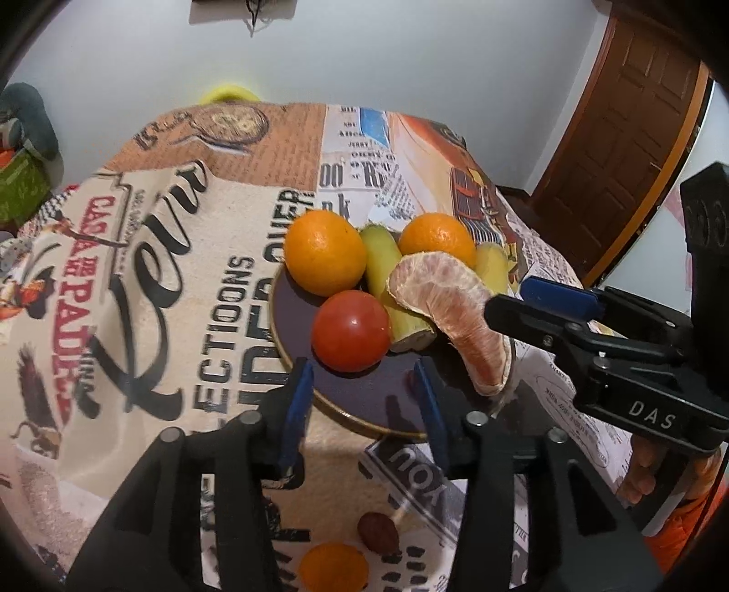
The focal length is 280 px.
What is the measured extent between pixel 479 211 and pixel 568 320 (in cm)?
30.6

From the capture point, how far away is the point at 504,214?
1.283 feet

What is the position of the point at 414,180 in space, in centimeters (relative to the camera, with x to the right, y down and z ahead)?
(6.6, -15.2, 35.4)

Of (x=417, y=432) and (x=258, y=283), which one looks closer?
(x=417, y=432)

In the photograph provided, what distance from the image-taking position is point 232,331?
17.5 centimetres

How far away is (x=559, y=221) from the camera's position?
5.422 ft

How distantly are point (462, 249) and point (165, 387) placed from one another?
0.234 metres

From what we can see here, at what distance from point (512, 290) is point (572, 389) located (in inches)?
4.87

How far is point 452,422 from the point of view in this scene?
7.6 cm

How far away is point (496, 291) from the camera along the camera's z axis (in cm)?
20.7

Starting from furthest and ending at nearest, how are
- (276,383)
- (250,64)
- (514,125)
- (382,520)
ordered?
(514,125) → (250,64) → (276,383) → (382,520)

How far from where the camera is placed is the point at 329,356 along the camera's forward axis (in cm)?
15.2

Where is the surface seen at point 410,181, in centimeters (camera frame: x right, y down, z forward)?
(6.0, -14.9, 35.2)

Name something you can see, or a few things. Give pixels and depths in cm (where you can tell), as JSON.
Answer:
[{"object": "wooden door", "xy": [628, 136]}, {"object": "red tomato", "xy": [351, 330], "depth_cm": 14.9}, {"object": "dark plate", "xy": [360, 405], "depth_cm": 14.9}, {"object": "printed tablecloth", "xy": [181, 273], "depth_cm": 19.5}, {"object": "brown fruit", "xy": [377, 531], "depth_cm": 10.5}]

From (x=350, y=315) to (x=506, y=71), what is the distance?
1730 millimetres

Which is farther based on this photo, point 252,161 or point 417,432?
point 252,161

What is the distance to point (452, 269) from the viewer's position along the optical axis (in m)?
0.166

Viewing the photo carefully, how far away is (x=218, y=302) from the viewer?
0.616ft
